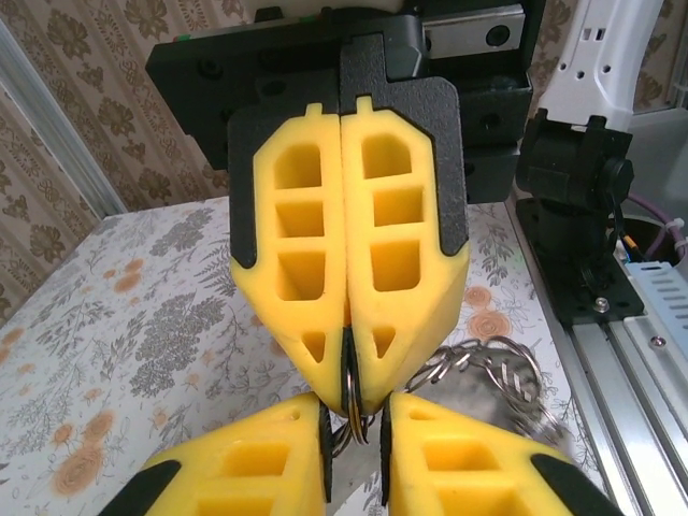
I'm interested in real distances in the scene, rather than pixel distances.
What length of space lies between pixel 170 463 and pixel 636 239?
509 mm

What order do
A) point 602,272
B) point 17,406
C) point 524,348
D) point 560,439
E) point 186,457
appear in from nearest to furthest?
point 186,457, point 560,439, point 524,348, point 602,272, point 17,406

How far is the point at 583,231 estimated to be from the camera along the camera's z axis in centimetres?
38.9

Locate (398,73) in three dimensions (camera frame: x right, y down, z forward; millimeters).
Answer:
(11, -41, 93)

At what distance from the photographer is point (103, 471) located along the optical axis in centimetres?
37.1

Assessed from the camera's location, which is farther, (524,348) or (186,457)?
(524,348)

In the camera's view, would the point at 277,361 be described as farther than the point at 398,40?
Yes

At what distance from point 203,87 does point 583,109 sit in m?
0.330

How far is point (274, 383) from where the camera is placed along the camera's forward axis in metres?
0.403

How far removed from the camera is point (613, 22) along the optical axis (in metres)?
0.312

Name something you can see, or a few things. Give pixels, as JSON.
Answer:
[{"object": "large thin grey metal keyring", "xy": [353, 399]}]

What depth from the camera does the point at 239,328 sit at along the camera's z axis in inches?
18.68

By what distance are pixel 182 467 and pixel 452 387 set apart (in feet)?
1.074

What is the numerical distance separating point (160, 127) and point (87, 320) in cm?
36.6

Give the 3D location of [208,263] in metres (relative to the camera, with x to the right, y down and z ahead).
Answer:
(-0.197, 0.007, 0.591)

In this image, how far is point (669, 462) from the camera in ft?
0.914

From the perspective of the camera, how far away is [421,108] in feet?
0.296

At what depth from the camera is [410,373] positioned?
3.46 inches
